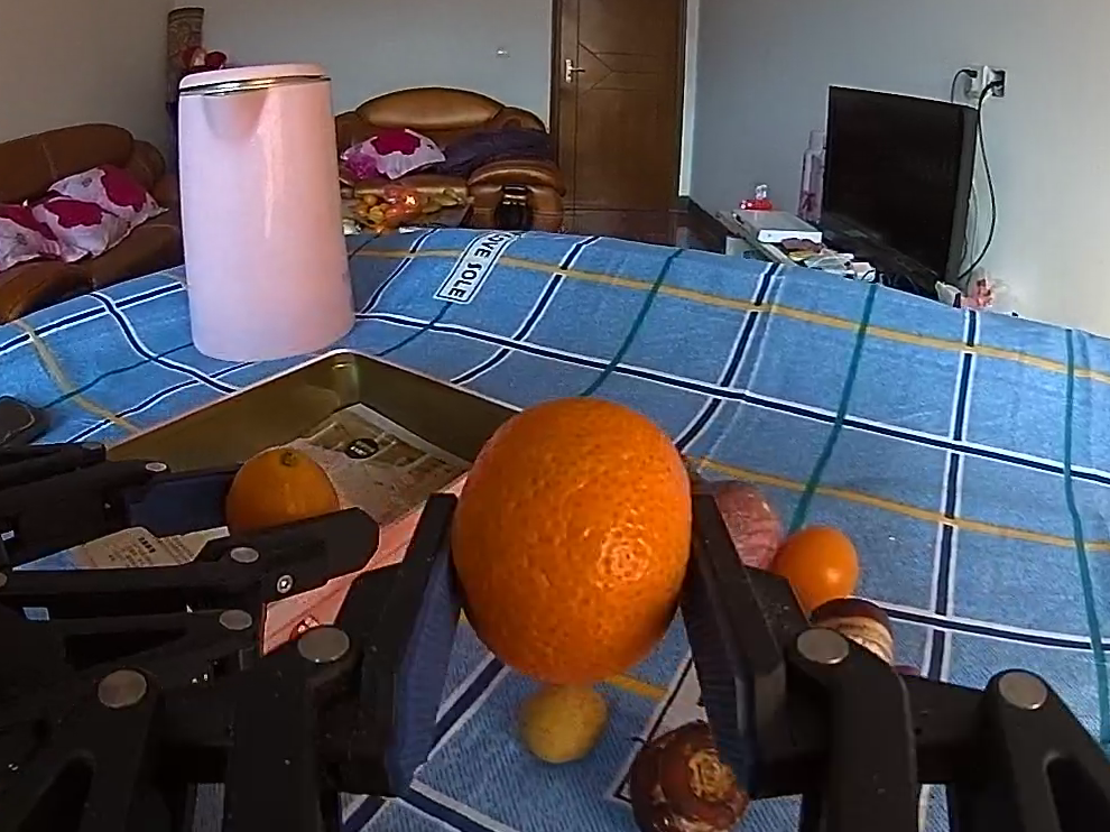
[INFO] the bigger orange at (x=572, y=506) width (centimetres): 3.5
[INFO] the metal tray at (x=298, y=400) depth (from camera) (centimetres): 36.5
